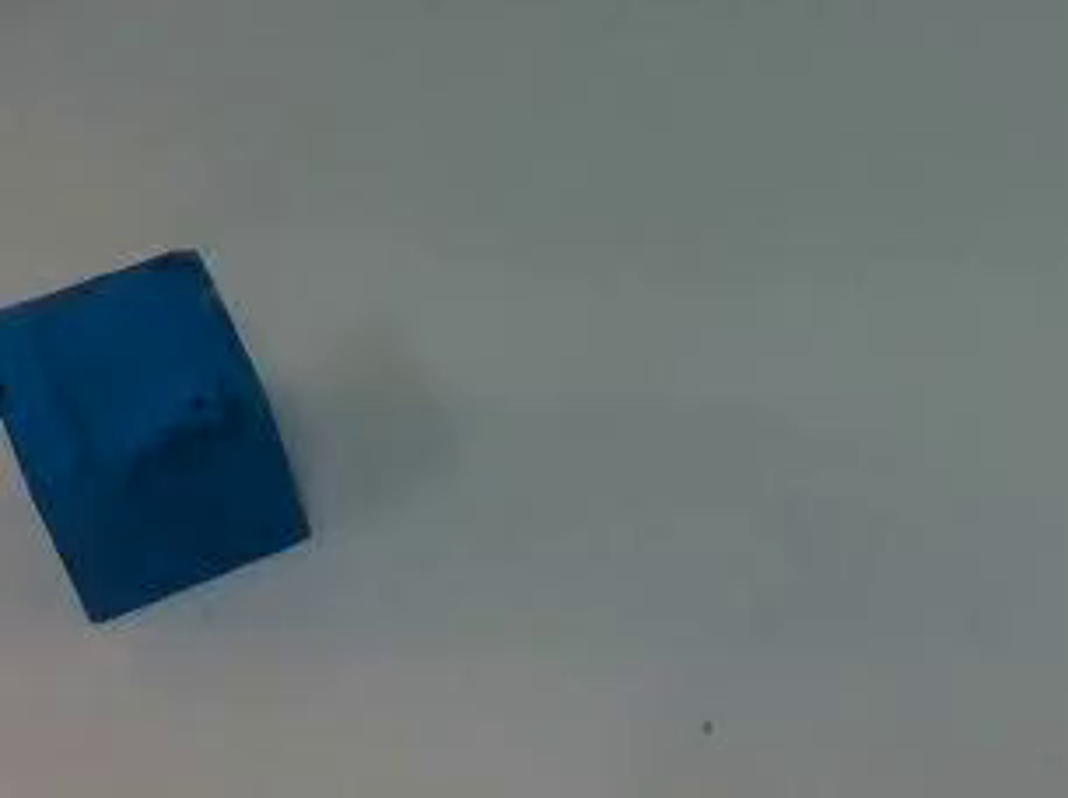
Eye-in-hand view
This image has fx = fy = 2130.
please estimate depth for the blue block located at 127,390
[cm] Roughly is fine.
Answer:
44 centimetres
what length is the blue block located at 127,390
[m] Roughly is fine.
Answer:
0.07 metres
